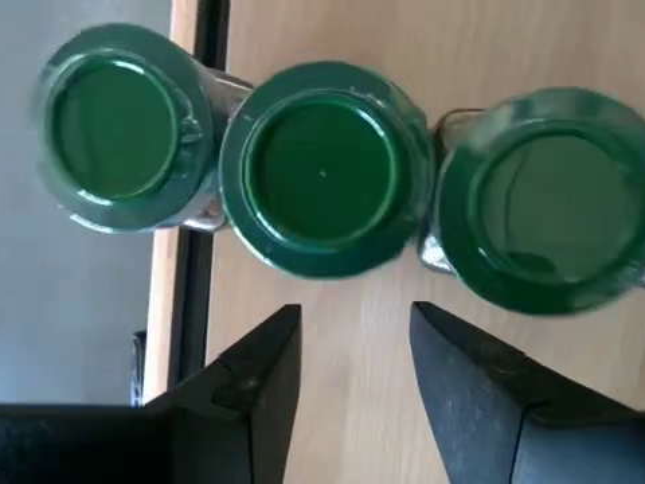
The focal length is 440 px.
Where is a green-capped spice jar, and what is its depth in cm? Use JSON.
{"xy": [554, 206], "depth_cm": 7.8}
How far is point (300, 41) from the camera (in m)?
0.183
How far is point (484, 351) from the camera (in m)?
0.075
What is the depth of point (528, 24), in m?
0.170
